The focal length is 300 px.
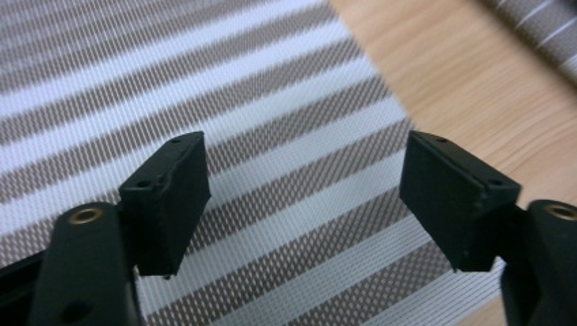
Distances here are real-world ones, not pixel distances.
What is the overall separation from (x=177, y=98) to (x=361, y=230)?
8.9 cm

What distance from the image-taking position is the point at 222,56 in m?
0.127

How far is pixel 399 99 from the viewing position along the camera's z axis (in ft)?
0.410

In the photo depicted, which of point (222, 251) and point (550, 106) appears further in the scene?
point (550, 106)

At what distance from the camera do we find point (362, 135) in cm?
11.9

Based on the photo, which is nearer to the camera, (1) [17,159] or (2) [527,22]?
(1) [17,159]

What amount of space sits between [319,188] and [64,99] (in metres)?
0.107

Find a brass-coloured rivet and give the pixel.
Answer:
(86, 216)

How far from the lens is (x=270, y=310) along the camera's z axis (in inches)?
3.87

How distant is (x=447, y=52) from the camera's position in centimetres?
13.4

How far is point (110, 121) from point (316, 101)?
0.083 m

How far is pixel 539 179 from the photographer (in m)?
0.116

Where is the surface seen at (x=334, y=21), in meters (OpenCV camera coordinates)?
(0.022, -0.066, 0.136)

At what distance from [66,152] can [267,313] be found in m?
0.095

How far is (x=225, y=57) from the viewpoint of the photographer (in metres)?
0.127

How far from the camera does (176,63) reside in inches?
4.92

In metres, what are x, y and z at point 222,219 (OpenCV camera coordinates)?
(-0.023, 0.021, 0.107)

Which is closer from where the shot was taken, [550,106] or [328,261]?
[328,261]
